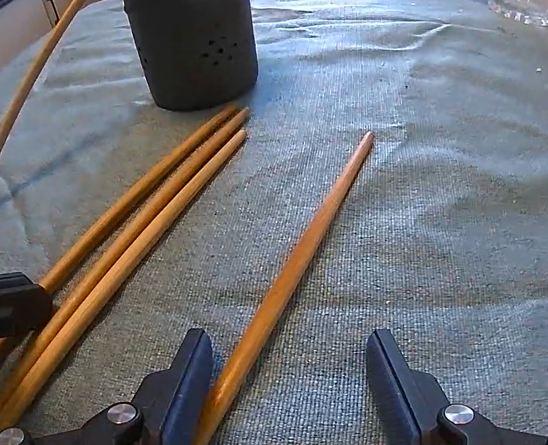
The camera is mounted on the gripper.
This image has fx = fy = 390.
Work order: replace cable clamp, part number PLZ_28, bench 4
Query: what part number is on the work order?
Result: The part number is PLZ_28.
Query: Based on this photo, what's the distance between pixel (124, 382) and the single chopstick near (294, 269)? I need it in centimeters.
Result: 7.5 cm
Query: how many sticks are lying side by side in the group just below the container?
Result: Three sticks
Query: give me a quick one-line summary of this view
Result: Several thin wooden sticks and a dark container with small holes on a grey-blue cloth, with open gripper jaws at the bottom edge.
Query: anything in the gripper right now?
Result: The jaws are open with a thin wooden stick between them, and it doesn't look clamped.
